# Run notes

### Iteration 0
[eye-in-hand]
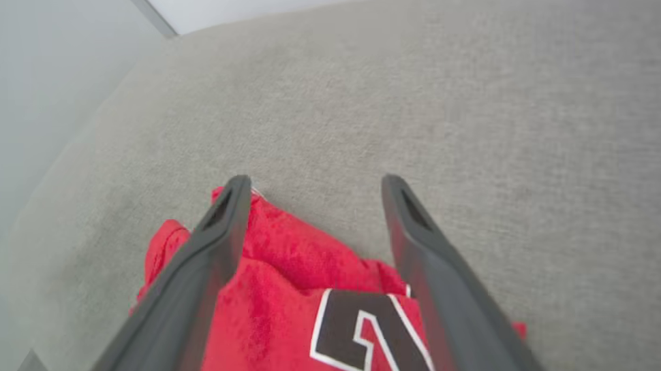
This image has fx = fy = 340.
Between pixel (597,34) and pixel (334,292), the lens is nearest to pixel (334,292).
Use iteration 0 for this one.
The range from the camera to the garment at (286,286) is 18.0 cm.
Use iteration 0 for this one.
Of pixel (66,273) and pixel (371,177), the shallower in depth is pixel (371,177).

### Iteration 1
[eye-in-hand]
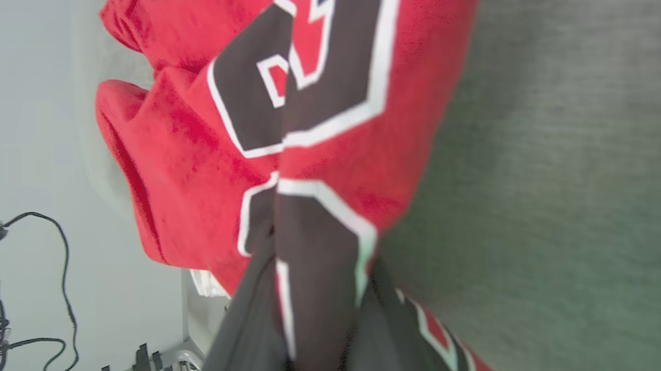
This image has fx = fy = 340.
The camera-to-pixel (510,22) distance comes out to 8.5 cm.
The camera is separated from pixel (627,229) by 8.0 cm.
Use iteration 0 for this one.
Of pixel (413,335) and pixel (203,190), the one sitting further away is pixel (203,190).

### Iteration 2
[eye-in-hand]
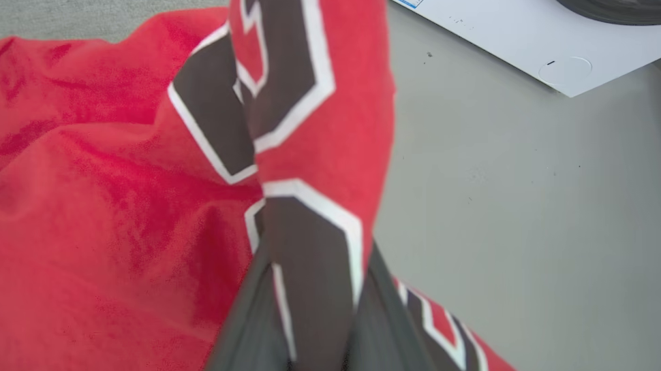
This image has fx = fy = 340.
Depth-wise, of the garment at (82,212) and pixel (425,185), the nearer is the garment at (82,212).
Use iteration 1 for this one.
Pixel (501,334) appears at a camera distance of 10.8 cm.
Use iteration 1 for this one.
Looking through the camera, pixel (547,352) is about 10.0 cm away.
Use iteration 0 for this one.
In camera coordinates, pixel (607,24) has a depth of 23.5 cm.
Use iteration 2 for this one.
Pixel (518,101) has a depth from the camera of 80.8 cm.
